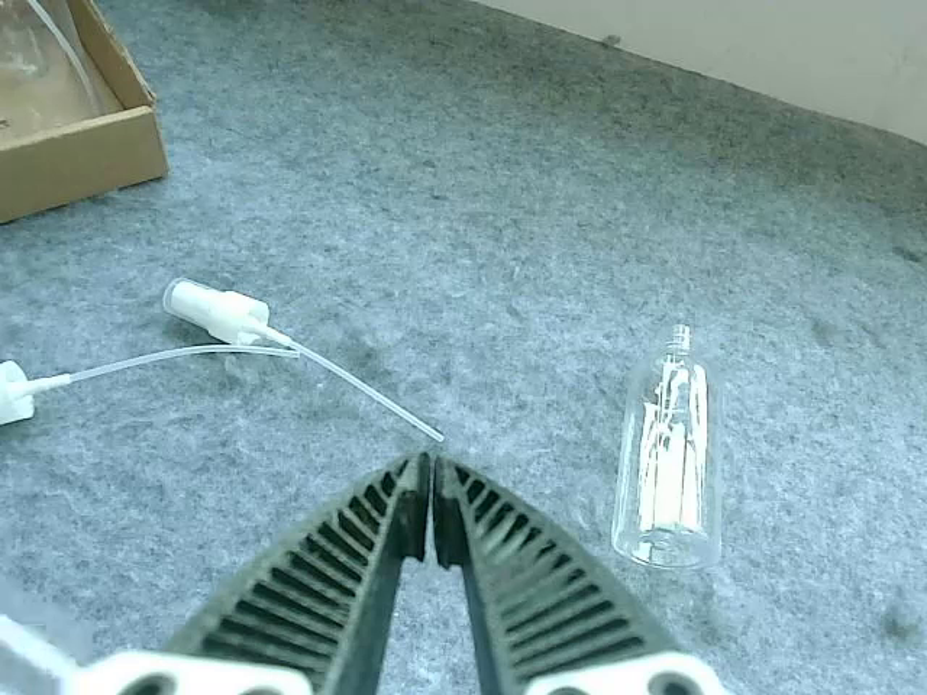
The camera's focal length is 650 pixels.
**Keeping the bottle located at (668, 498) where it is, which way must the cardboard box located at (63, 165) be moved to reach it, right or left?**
right

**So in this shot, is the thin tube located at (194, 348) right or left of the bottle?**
left

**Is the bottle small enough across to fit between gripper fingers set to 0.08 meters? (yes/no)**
yes

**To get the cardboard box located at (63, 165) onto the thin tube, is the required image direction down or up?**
down

